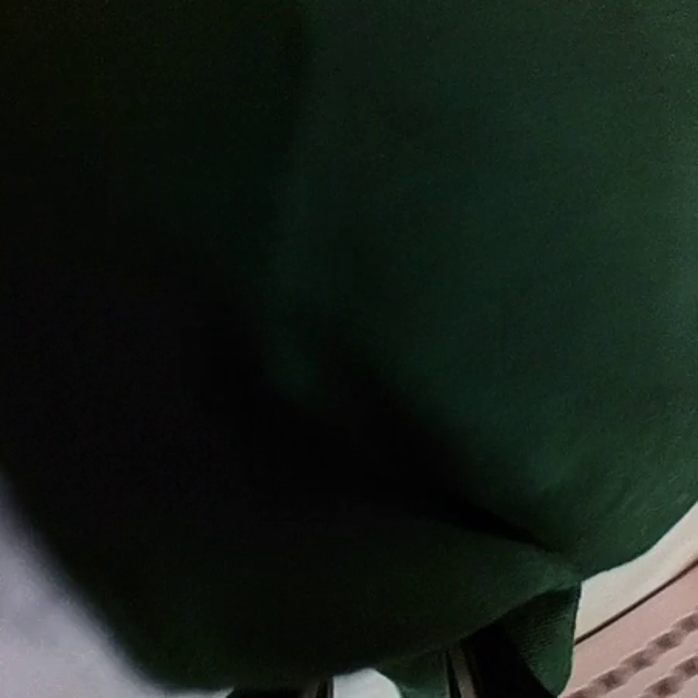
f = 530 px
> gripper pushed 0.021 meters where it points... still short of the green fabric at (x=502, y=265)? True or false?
False.
